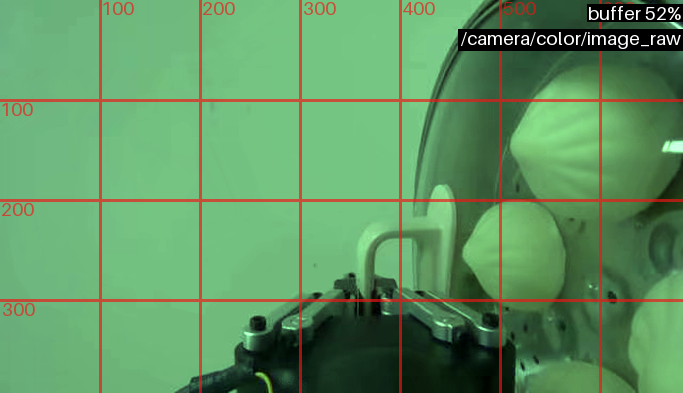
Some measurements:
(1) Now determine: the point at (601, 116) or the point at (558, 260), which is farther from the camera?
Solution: The farther one is the point at (558, 260).
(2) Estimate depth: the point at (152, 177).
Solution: 48.9 centimeters or so.
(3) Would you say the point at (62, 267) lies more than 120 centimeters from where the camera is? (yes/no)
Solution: No
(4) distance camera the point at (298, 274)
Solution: Roughly 51.4 centimeters from the viewpoint.
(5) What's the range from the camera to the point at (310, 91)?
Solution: 48.3 centimeters or so.
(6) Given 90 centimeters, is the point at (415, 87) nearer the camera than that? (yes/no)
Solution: Yes
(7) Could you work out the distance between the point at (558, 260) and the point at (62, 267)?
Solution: Roughly 61.2 centimeters in a straight line.
